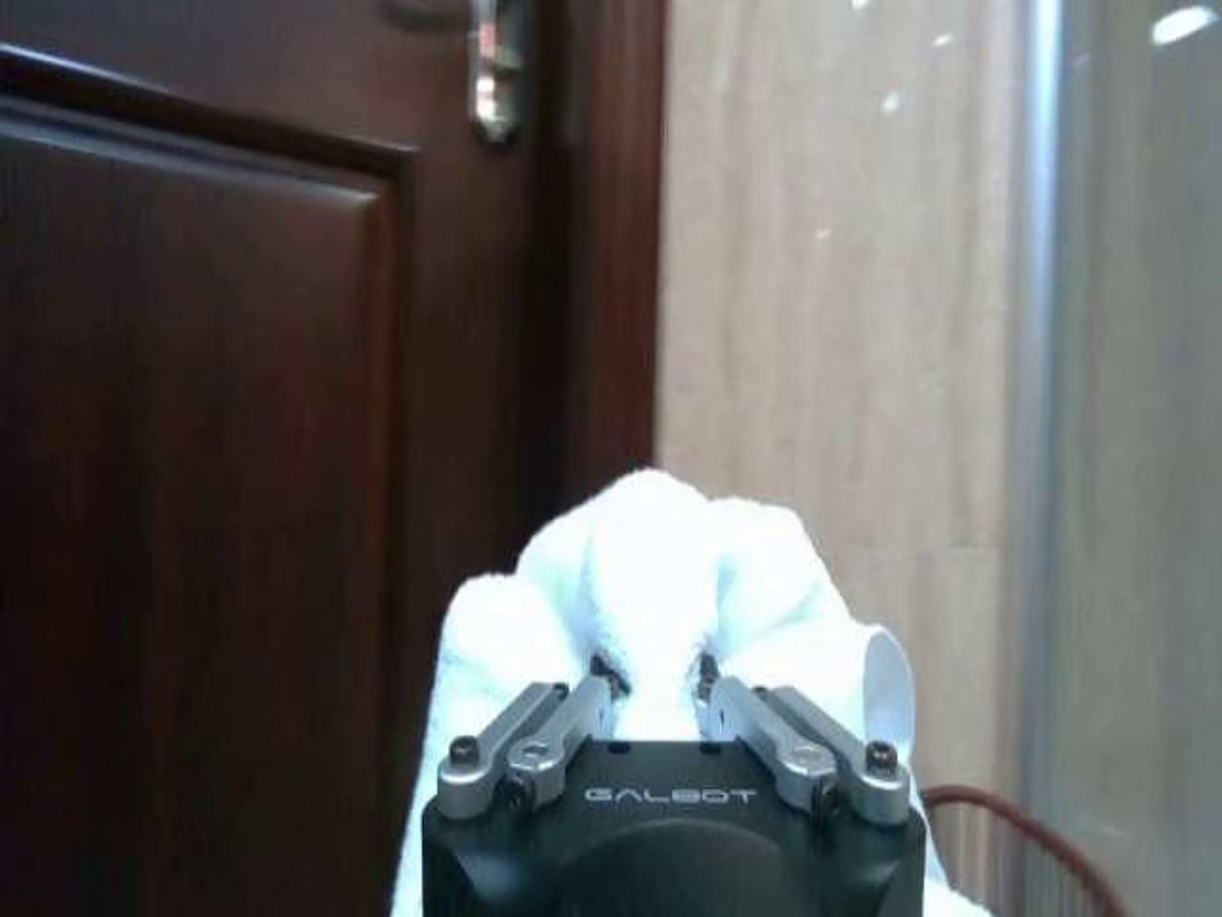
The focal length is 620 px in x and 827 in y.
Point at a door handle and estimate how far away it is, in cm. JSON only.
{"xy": [506, 37], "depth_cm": 59.9}
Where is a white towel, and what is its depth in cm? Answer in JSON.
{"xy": [659, 574], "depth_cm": 19.3}
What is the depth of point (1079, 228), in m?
0.741
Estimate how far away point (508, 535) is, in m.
0.612
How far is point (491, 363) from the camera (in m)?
0.606
